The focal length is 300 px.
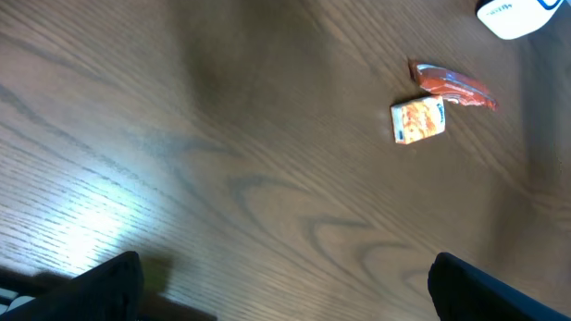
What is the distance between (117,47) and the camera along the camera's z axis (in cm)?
29.3

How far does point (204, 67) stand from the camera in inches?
12.81

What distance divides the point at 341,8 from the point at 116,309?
1.296 ft

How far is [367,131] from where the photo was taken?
41.3 centimetres

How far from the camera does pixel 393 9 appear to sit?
1.337 ft

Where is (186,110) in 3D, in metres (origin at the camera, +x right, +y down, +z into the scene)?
(-0.107, -0.054, 0.324)

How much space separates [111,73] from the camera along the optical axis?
29.4 cm

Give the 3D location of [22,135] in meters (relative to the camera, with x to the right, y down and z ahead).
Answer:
(-0.242, -0.023, 0.273)

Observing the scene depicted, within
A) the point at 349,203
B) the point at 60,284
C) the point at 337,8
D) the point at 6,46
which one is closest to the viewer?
the point at 6,46

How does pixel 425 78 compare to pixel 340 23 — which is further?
pixel 425 78

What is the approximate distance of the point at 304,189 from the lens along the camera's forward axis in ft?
1.268

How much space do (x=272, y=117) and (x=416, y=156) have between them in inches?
9.26

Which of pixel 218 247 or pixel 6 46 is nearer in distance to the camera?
pixel 6 46

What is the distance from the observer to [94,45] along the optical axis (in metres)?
0.286

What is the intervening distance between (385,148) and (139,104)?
0.318 metres

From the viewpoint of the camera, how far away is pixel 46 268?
0.291 m

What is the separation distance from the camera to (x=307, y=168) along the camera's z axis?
0.385 metres

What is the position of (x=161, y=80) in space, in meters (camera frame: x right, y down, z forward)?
(-0.129, -0.083, 0.311)

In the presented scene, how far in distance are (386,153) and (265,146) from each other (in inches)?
7.13

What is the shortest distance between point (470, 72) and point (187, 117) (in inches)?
17.14

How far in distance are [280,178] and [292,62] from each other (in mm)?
141

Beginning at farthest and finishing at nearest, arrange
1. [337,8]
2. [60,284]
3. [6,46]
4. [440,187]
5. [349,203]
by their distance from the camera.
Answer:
[440,187] → [349,203] → [337,8] → [60,284] → [6,46]

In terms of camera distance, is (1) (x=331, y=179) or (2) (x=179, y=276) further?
(1) (x=331, y=179)
